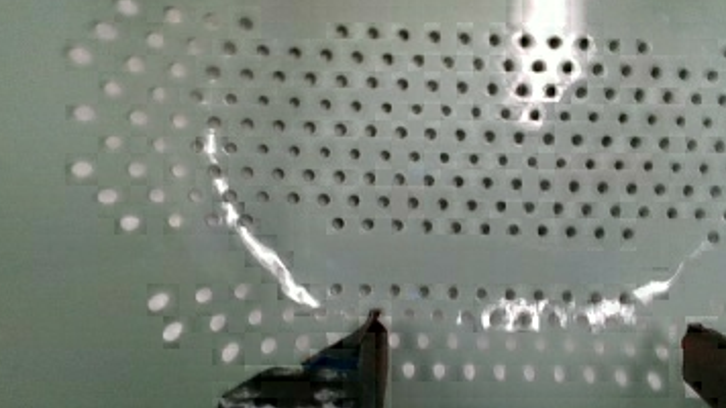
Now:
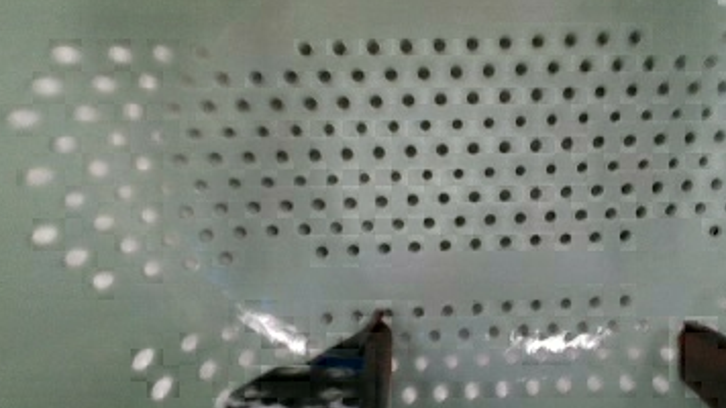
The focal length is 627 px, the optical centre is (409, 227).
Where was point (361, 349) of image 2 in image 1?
on the gripper
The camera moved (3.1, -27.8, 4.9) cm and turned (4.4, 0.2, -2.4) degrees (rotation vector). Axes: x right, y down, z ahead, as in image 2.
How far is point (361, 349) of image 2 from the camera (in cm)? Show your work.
Match in image 1: it moves with the camera, so can't triangulate
Depth by eye: about 13.7 cm
